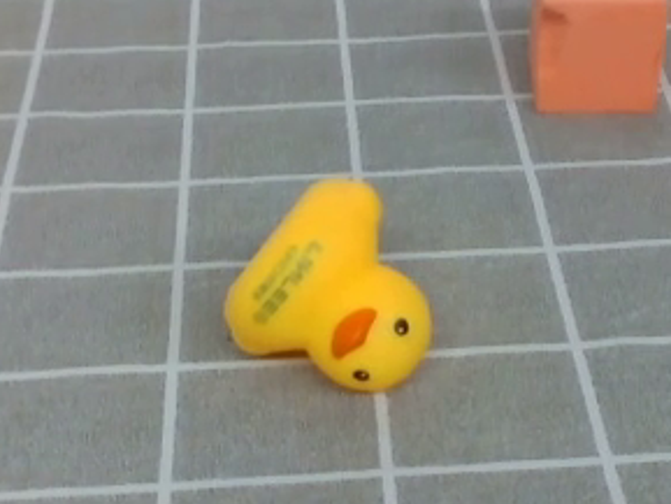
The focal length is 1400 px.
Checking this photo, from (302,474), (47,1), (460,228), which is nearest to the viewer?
(302,474)

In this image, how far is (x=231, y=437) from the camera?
32.0 cm

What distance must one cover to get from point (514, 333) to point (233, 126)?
0.415ft

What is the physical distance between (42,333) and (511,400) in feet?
0.39

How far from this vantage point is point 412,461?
0.31 meters

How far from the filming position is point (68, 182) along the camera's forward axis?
40.9 cm

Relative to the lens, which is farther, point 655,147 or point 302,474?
point 655,147

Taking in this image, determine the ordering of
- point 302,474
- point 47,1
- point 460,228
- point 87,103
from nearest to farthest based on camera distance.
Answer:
1. point 302,474
2. point 460,228
3. point 87,103
4. point 47,1

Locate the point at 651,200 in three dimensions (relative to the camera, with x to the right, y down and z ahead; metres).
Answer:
(0.088, -0.014, 0.393)

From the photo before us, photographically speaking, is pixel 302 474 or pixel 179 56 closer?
pixel 302 474

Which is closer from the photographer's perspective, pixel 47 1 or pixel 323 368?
pixel 323 368

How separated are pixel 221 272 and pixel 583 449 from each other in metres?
0.11

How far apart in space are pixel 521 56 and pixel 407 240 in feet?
0.35

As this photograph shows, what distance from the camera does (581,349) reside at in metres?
0.34

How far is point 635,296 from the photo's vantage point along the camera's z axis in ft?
1.18

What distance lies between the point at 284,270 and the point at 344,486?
0.164 ft

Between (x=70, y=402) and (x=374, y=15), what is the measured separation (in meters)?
0.21

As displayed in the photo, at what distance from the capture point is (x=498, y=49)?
46.4 cm

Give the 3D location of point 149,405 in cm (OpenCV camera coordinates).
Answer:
(-4.4, 3.6, 33.0)

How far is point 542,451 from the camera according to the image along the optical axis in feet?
1.03

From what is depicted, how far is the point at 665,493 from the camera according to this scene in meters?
0.30

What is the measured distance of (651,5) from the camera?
40.8 cm

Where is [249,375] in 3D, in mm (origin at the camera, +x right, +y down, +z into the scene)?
(-21, 30, 338)
